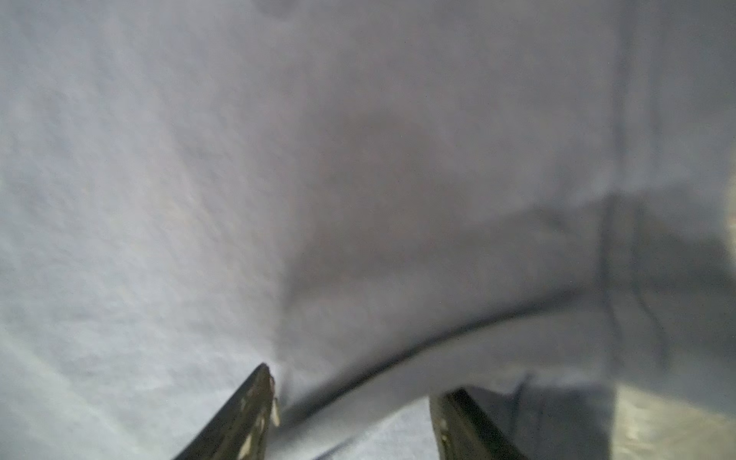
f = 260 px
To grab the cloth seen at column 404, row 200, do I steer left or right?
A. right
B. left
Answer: A
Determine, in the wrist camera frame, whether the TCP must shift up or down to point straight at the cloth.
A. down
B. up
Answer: B
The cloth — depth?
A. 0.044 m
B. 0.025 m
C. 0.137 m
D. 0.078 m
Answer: D
